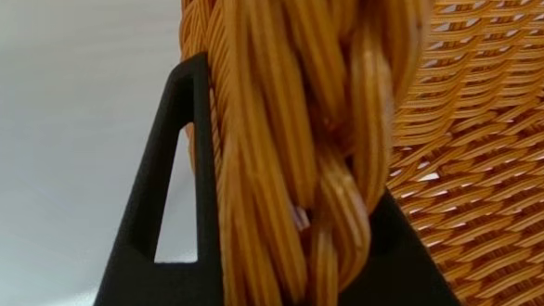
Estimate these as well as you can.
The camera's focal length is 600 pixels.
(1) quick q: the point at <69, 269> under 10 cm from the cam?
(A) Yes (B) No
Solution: B
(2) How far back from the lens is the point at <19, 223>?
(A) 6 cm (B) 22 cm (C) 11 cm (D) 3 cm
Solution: B
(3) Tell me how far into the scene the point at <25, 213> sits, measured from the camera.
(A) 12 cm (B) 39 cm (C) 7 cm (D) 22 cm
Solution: D
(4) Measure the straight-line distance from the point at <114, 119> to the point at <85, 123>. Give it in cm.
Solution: 1 cm
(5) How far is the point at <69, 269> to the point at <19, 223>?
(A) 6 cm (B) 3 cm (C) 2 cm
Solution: B
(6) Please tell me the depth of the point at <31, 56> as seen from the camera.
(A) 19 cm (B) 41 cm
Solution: A
